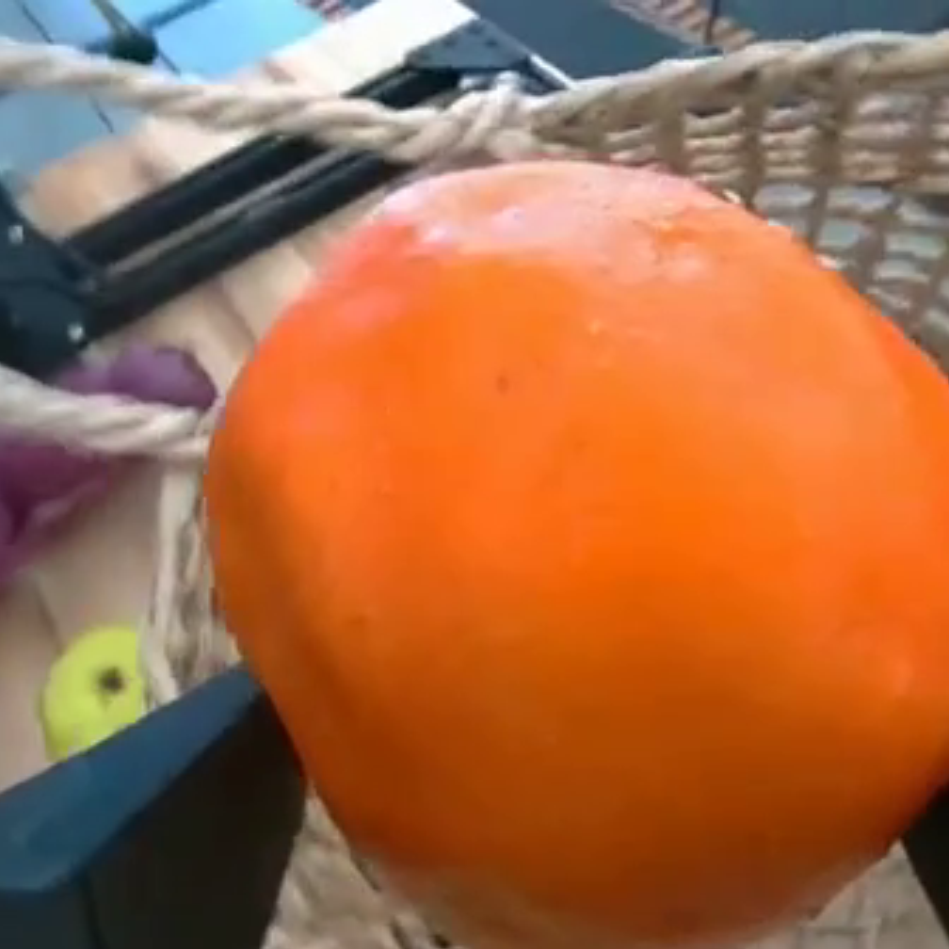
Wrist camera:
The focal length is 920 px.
Distance from the fingertips to the orange at x=603, y=552: five centimetres.
